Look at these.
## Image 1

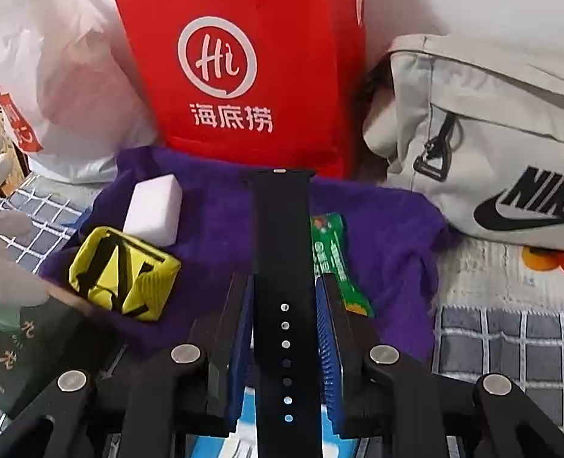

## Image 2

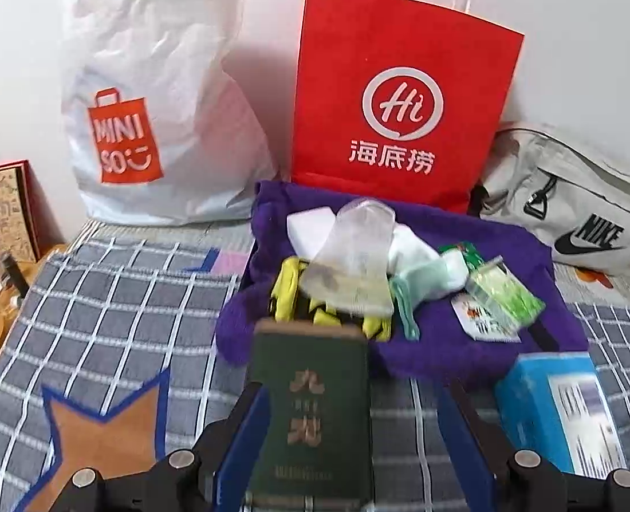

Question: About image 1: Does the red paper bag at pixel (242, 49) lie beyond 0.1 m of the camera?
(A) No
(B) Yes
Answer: B

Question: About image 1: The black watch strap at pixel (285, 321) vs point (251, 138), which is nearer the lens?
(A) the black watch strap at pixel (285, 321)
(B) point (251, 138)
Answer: A

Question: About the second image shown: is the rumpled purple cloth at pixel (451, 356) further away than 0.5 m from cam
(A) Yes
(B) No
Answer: B

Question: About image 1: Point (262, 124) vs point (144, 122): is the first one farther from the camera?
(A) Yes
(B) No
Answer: B

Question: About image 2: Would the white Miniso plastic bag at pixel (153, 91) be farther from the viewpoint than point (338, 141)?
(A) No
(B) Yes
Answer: A

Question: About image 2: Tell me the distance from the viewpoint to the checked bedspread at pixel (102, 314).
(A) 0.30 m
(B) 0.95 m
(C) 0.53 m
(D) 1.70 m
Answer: A

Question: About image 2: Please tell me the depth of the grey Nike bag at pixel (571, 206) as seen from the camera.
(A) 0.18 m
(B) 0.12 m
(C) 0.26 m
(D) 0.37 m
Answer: D

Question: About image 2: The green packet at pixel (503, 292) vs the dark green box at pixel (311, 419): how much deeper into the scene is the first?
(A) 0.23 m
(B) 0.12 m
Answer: B

